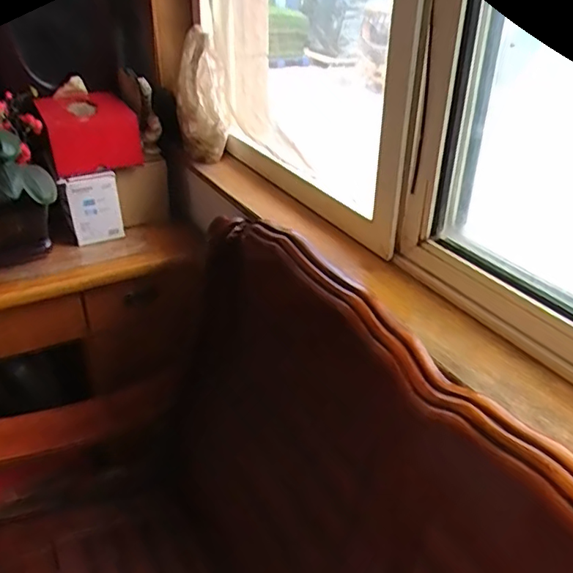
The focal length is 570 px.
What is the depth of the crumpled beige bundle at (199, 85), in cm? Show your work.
Edge pixels: (190, 28), (215, 163)
Actual size ≈ 29.0 cm
Size in pixels = sqrt((215 - 190)^2 + (163 - 28)^2) = 137 px
Depth = focal length * actual size / size in pixels = 570 * 29.0 / 137 = 120.7 cm
